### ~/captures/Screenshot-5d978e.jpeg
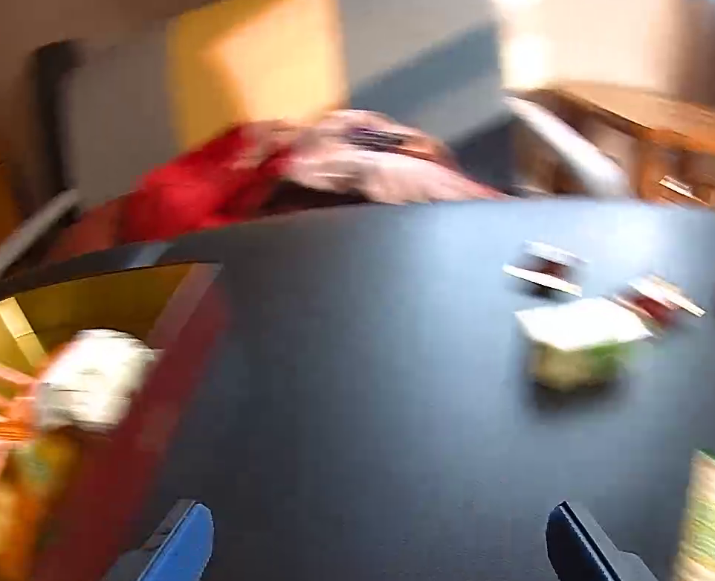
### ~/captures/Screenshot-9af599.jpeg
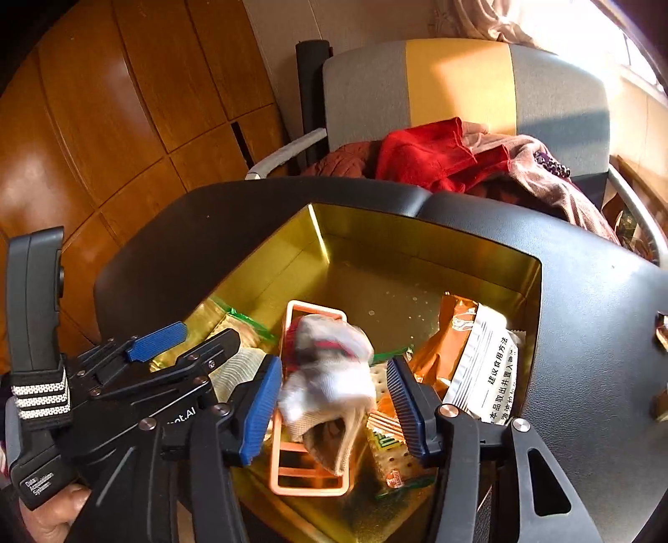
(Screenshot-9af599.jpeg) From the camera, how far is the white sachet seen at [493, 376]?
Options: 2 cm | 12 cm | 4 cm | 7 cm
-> 12 cm
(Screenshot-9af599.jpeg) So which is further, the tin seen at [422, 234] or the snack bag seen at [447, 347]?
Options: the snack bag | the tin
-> the tin
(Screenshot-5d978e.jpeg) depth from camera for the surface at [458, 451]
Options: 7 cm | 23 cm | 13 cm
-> 23 cm
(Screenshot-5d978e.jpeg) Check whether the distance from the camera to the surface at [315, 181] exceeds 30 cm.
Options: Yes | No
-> Yes
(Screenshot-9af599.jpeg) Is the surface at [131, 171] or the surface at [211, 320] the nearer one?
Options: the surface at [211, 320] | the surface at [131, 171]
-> the surface at [211, 320]
